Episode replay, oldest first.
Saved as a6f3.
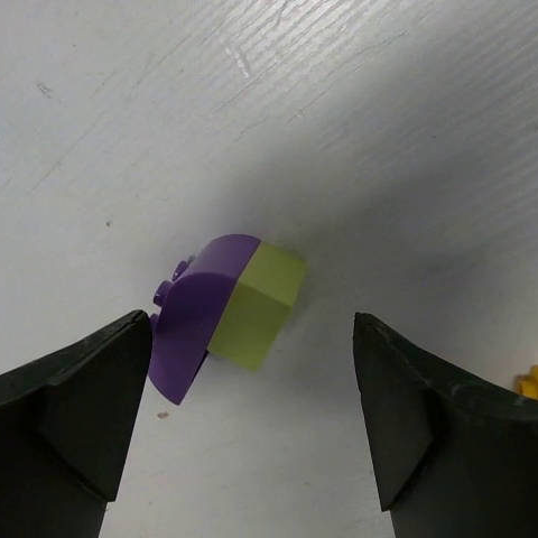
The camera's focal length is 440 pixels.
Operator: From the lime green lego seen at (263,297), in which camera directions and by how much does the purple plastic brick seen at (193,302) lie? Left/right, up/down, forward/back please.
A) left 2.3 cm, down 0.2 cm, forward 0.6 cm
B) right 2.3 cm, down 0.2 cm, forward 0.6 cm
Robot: A
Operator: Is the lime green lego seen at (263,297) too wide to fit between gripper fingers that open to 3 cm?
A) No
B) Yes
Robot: A
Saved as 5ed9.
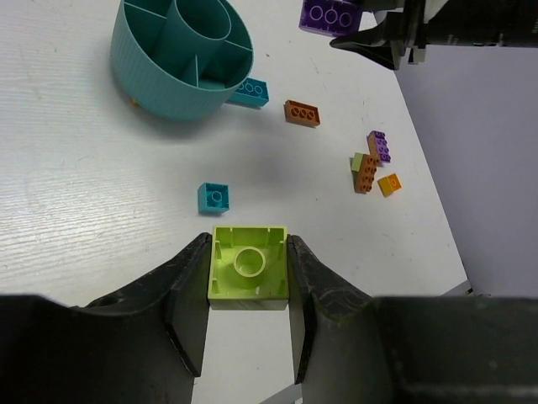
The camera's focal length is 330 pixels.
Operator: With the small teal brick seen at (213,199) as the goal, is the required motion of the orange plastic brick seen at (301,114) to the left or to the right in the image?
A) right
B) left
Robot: B
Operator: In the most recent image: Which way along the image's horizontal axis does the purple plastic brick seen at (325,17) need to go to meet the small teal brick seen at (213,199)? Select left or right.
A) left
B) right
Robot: A
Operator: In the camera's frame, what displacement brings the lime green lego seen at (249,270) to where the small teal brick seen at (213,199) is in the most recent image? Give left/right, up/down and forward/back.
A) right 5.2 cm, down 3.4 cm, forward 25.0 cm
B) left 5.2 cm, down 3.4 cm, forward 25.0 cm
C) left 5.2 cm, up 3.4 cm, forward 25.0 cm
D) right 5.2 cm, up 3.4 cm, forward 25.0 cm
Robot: C
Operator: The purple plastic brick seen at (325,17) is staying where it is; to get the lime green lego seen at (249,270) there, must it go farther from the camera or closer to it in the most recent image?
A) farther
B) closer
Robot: A
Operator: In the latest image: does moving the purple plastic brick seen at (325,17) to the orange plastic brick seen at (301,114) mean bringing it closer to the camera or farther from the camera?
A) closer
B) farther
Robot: B
